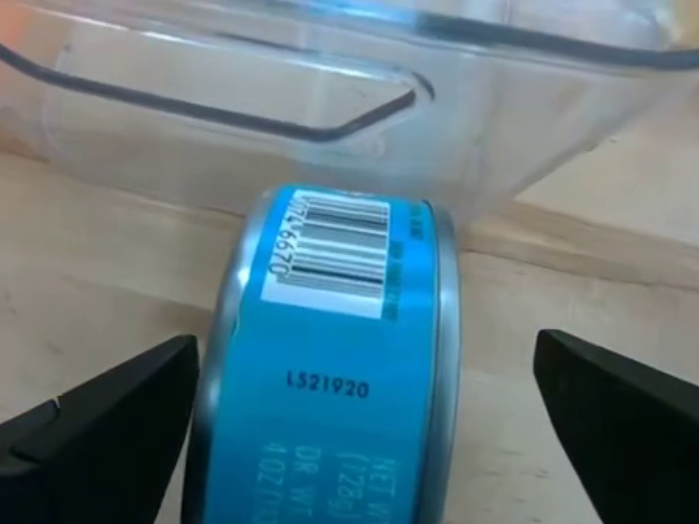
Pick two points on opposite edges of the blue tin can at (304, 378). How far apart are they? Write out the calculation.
Real span ≈ 3.5 cm
Opposite edges: (205, 366), (455, 397)
Apparent span = √((455 − 205)² + (397 − 366)²) = 252 px
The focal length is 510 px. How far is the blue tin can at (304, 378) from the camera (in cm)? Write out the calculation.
Depth = focal length × real span / apparent span = 510 × 3.5 / 252 = 7.1 cm
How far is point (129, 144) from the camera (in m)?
0.16
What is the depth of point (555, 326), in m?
0.16
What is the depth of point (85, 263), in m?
0.15
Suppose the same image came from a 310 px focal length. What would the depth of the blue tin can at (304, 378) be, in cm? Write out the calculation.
Depth = focal length × real span / apparent span = 310 × 3.5 / 252 = 4.3 cm
